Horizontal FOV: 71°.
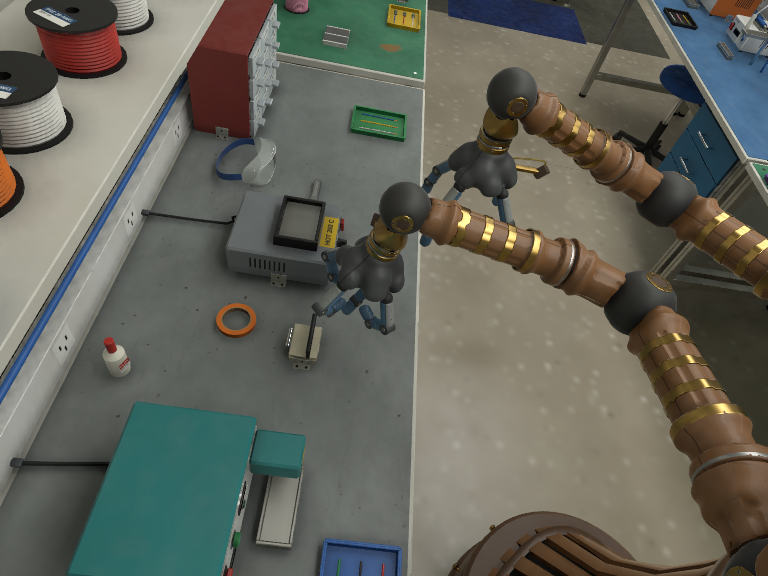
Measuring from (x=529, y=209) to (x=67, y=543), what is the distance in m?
2.519

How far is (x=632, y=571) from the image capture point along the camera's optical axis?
1263 millimetres

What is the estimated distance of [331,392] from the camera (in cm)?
110.5

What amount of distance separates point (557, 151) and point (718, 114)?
1111 mm

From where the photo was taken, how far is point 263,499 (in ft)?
3.122

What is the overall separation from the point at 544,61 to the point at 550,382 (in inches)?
109.71

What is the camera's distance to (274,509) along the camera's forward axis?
36.43 inches

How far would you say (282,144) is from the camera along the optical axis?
5.196 feet

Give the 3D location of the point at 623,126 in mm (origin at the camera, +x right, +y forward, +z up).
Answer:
(1601, 3574, 1079)

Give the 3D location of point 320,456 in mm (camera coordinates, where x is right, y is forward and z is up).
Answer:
(-121, 1017, -321)

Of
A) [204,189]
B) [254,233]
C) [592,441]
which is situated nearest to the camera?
[254,233]

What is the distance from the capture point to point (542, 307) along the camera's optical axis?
2434 millimetres

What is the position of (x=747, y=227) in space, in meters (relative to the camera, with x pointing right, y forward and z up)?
(0.639, 0.940, 0.106)

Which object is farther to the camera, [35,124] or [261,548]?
[261,548]

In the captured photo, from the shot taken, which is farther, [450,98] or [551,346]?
[450,98]

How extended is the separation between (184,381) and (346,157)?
83.3cm

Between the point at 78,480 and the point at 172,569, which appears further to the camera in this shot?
the point at 78,480

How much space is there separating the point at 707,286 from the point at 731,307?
318 millimetres

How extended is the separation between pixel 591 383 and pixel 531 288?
1.684 ft

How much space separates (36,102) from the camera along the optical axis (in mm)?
544

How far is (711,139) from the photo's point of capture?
2242mm

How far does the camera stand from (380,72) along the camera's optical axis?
76.30 inches

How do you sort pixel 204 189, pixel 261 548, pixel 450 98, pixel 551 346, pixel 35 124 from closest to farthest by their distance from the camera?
pixel 35 124, pixel 261 548, pixel 204 189, pixel 551 346, pixel 450 98
